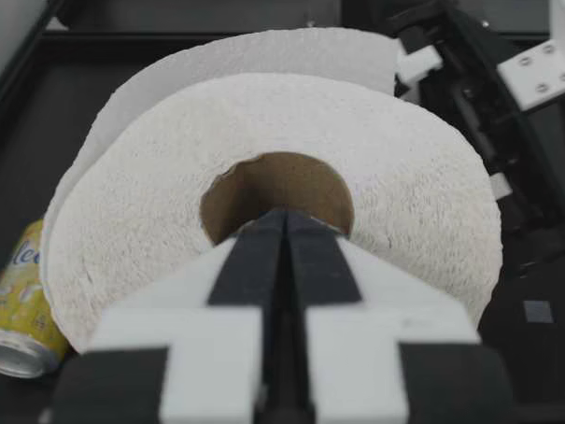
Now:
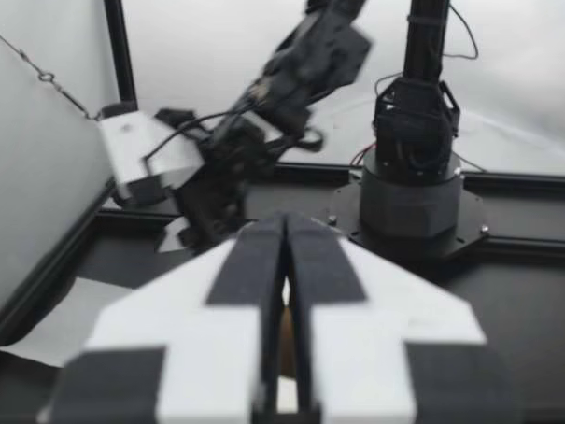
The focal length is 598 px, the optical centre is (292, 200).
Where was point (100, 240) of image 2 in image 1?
[49, 67]
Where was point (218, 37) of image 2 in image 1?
out of view
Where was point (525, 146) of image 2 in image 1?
out of view
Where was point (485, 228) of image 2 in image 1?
[485, 23]
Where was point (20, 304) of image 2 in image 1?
out of view
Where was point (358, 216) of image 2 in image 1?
[340, 19]
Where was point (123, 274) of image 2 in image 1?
[79, 104]
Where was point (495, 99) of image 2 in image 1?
out of view
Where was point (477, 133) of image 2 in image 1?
out of view
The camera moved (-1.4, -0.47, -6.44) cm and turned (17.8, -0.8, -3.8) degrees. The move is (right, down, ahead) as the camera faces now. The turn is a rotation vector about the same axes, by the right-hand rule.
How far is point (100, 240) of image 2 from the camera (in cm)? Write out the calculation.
In image 1: (49, 67)
Lens distortion: small
Corrected for the turn = (49, 67) rotated by (-17.8, 0.8, 3.8) degrees = (67, 240)
Disparity in x = 67 - 100 = -33 px
Pixels from centre = 67 - 292 = -225 px
Depth = (focal length × move right - pixels from centre × move ahead) / disparity = (598 × (-1.4) - (-225) × (-6.44)) / (-33) = (-837.2 - 1449) / (-33) = -2286.2 / (-33) = 69.3 cm
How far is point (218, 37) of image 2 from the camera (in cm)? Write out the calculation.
In image 1: out of view, so can't triangulate
Estimated depth ≈ 79.6 cm
